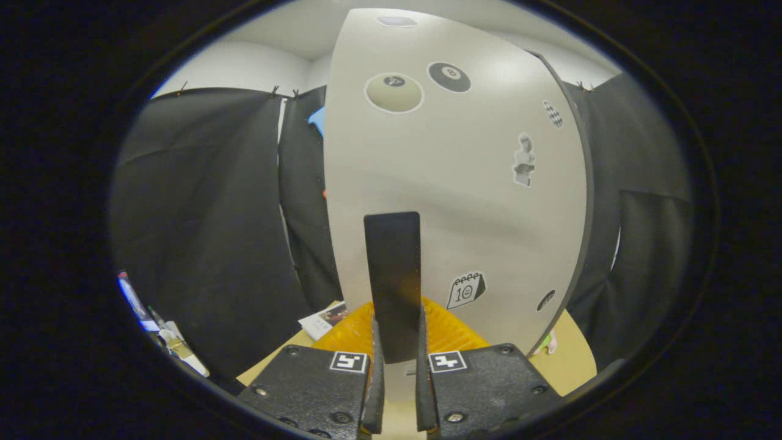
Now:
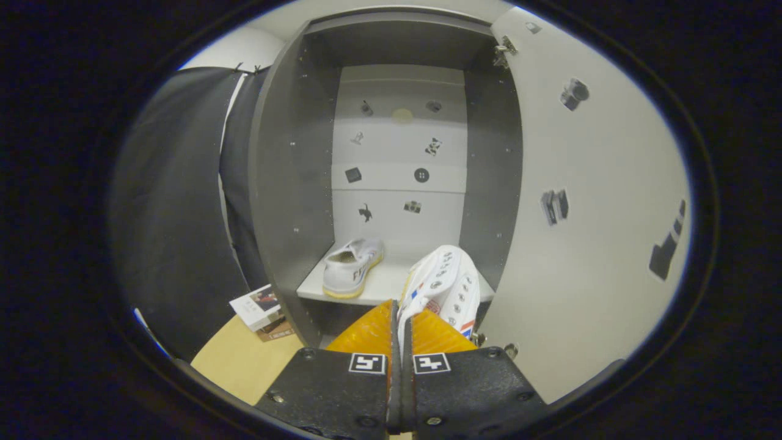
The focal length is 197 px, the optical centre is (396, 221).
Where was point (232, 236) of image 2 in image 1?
[295, 259]
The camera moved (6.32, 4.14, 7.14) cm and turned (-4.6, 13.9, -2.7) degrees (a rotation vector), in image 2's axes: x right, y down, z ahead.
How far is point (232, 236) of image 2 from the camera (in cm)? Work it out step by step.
In image 1: (295, 259)
Lens distortion: too large to triangulate
Depth by eye ≈ 72.2 cm
